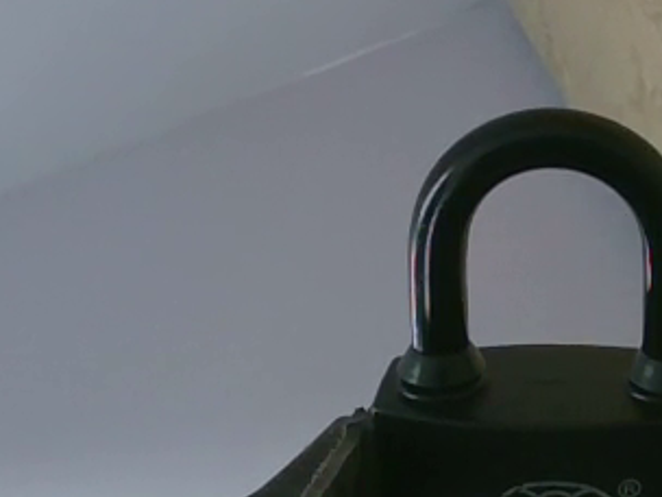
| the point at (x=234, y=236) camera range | 91.6 cm |
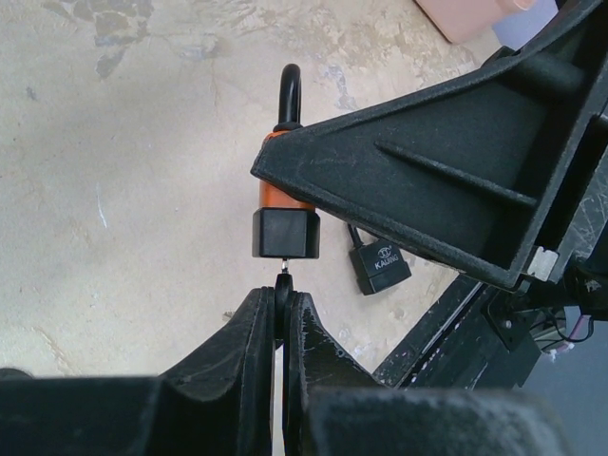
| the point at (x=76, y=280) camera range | 30.2 cm |
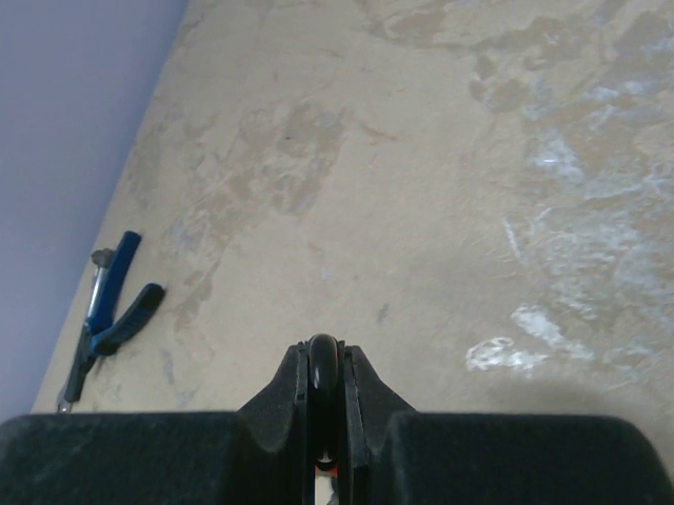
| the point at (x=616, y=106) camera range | 18.5 cm |
